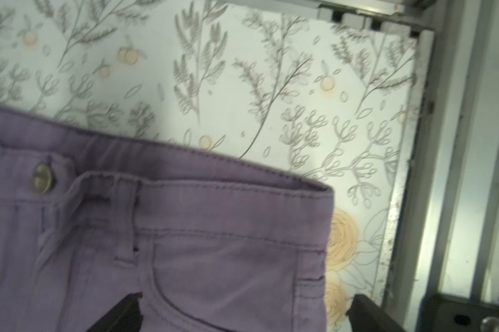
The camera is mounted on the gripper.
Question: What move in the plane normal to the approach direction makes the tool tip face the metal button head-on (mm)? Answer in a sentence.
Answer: Shift it 131 millimeters to the left and 22 millimeters up.

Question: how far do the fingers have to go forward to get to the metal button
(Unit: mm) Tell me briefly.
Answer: 65 millimeters or so.

